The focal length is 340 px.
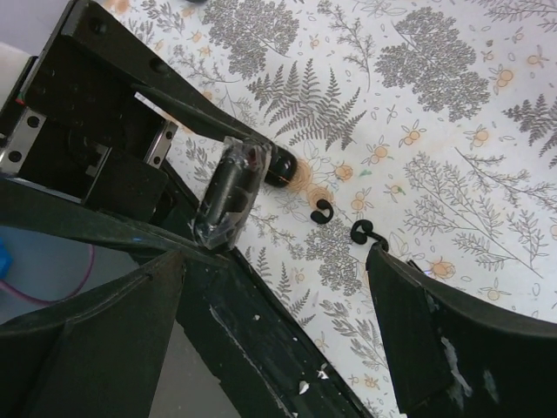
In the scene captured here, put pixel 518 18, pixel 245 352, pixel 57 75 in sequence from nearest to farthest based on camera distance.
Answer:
pixel 57 75
pixel 518 18
pixel 245 352

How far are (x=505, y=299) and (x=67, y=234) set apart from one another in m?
0.35

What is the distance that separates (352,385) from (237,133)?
0.955 feet

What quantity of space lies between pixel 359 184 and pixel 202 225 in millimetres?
230

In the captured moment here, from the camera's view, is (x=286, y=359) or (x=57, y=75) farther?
(x=286, y=359)

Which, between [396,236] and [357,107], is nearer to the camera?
[396,236]

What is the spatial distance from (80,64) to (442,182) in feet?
1.03

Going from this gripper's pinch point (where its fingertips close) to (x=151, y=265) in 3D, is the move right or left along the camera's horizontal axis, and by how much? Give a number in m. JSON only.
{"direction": "left", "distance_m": 0.043}

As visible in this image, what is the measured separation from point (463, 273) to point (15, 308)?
70.0 centimetres

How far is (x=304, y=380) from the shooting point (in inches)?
14.88

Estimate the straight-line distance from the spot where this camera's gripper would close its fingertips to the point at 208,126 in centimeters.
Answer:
10.0

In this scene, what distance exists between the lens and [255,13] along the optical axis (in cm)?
44.1

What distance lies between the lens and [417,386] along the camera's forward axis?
9.7 centimetres

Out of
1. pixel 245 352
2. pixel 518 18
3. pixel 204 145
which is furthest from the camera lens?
pixel 204 145

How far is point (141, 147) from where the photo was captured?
0.23 meters

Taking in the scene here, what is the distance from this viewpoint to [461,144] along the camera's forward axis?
0.33 m

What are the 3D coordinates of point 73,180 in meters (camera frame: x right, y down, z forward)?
(-0.125, -0.020, 0.206)

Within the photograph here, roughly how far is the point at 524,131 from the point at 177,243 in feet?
1.05

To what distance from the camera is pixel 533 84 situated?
31.1 centimetres

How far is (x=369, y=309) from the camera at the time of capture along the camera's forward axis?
35.3 cm

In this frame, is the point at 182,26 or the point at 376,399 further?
the point at 182,26

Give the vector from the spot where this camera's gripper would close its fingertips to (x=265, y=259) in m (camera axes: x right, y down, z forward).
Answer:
(-0.015, 0.036, 0.257)

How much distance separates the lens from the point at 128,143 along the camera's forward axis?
222 millimetres

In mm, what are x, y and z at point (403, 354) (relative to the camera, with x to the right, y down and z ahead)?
(39, 45, 107)

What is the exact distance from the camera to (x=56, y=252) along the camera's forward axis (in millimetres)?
562

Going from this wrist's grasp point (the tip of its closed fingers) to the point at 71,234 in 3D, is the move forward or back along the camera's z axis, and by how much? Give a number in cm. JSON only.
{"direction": "forward", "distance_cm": 2.7}

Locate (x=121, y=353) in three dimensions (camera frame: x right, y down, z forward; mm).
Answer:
(-42, 38, 90)
